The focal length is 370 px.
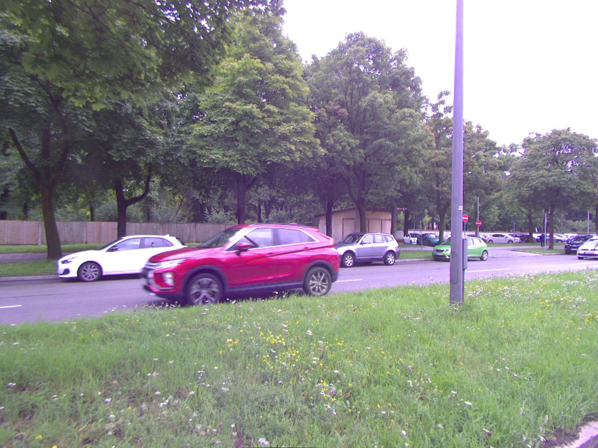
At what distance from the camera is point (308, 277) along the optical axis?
26.5ft

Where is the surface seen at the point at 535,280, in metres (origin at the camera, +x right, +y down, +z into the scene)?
(5.69, 1.32, 9.14)

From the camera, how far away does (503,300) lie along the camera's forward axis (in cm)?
667

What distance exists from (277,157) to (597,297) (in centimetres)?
1148

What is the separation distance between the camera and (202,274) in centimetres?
712

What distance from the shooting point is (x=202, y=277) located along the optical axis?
23.7 feet

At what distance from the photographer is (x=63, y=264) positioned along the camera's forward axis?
1123 cm

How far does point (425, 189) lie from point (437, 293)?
2395 centimetres

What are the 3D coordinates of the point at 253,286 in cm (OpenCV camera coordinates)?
(-95, 125, 758)

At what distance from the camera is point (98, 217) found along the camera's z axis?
30.9 m

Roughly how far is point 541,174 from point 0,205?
1810 inches

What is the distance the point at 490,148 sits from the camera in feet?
146

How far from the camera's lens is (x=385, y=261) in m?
18.8

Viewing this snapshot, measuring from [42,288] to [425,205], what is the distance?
4880 centimetres

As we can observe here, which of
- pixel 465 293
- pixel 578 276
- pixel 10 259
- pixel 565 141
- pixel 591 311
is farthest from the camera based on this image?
pixel 565 141

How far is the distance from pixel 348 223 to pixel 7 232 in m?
29.8

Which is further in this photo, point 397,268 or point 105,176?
point 105,176

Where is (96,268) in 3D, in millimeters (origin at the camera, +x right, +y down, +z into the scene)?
(-6587, 1409, 11657)

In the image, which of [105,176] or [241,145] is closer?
[241,145]

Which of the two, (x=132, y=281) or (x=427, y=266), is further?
(x=427, y=266)

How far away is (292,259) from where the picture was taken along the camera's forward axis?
7.89m

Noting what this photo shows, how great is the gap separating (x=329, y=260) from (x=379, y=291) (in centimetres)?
146

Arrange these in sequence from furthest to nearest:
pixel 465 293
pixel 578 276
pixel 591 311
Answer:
pixel 578 276, pixel 465 293, pixel 591 311
